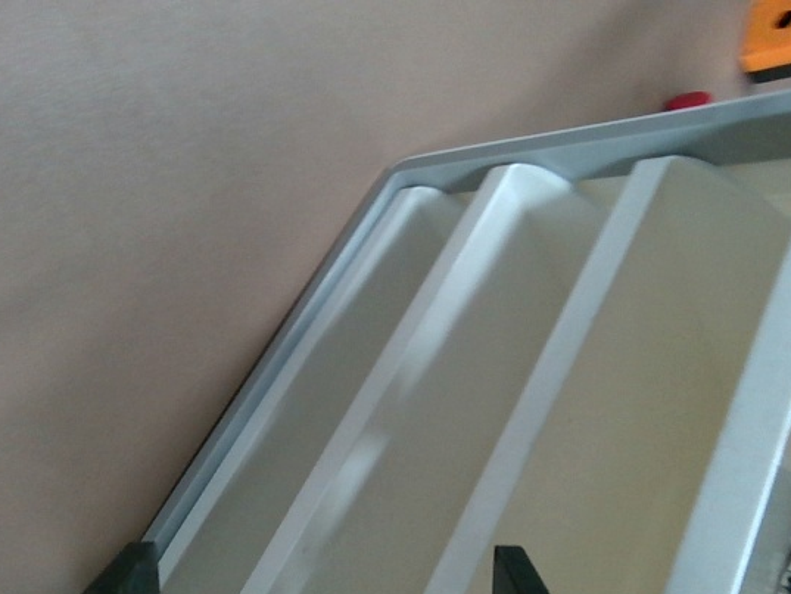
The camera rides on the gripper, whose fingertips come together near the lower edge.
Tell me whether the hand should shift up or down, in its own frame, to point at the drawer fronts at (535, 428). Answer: up
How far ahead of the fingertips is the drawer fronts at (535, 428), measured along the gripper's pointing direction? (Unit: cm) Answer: ~3.2 cm
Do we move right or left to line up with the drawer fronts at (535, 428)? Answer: right
